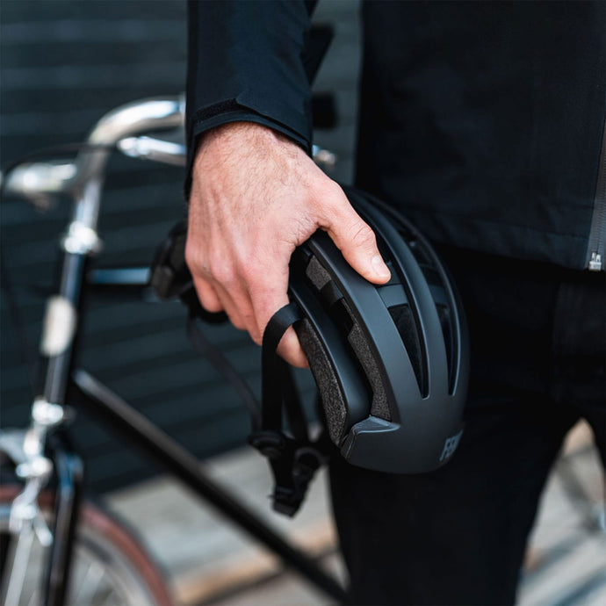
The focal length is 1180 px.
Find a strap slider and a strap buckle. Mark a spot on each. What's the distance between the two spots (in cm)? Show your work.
Strap slider: pixel (269, 443), depth ≈ 87.7 cm
Strap buckle: pixel (287, 468), depth ≈ 89.4 cm
Gap across the image ≈ 2.5 cm
Depth gap = 89.4 - 87.7 = 1.7 cm
Straight-line distance = √(gap across the image² + depth gap²) = √(2.5² + 1.7²) = 3.0 cm
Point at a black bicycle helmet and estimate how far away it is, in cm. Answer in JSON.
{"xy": [351, 354], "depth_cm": 80.1}
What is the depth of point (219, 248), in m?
0.81
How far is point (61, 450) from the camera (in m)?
1.11
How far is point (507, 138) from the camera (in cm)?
85.6
